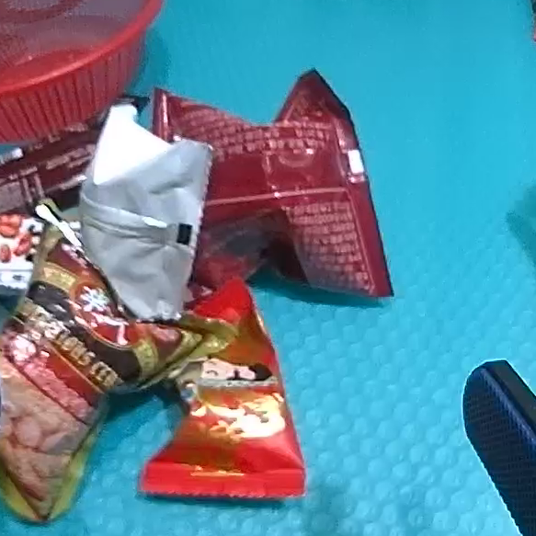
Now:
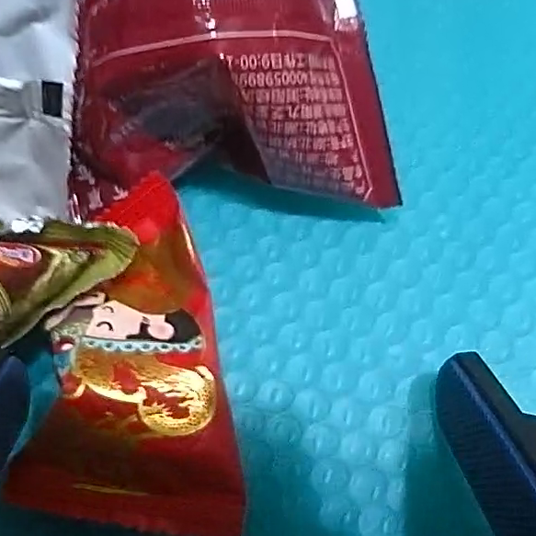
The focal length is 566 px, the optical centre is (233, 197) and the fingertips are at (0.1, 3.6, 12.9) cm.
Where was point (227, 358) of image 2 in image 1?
[287, 394]
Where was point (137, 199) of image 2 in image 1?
[223, 295]
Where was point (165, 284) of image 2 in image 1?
[245, 347]
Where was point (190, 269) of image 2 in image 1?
[262, 338]
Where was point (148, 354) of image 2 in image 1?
[242, 387]
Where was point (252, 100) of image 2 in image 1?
[300, 233]
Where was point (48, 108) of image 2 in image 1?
[180, 240]
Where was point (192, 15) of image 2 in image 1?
[264, 181]
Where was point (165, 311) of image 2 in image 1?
[248, 363]
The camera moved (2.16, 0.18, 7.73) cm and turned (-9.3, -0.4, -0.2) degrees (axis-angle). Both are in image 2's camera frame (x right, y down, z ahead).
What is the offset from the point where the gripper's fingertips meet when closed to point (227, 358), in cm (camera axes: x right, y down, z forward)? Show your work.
In image 1: (287, 394)
Lens distortion: too large to triangulate
Estimated depth ≈ 13.2 cm
Right of the camera ≈ -0.2 cm
Down from the camera ≈ 3.9 cm
Offset = (right, down, depth) - fingertips = (-0.2, 3.9, 13.2) - (0.1, 3.6, 12.9) = (-0.3, 0.3, 0.3) cm
Between the fingers? yes
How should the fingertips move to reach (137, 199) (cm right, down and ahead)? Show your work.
In image 1: (223, 295)
Lens distortion: small
With the camera's turn undone = (223, 295) rotated by (9.3, 0.4, 0.2) degrees = (227, 202)
Shift in x = 227 - 137 = 90 px
Pixels from centre = 227 - 233 = -6 px
Depth = (focal length * move right - pixels from centre * move ahead) / shift = (566 * 2.16 - (-6) * 7.73) / 90 = (1222.56 - (-46.38)) / 90 = 1268.94 / 90 = 14.1 cm
Right of the camera = (x - centre x) * depth / focal length = (137 - 233) * 14.1 / 566 = -2.4 cm
Down from the camera = (y - centre y) * depth / focal length = (199 - 197) * 14.1 / 566 = 0.0 cm
Offset = (right, down, depth) - fingertips = (-2.4, 0.0, 14.1) - (0.1, 3.6, 12.9) = (-2.5, -3.6, 1.2) cm
Between the fingers? no
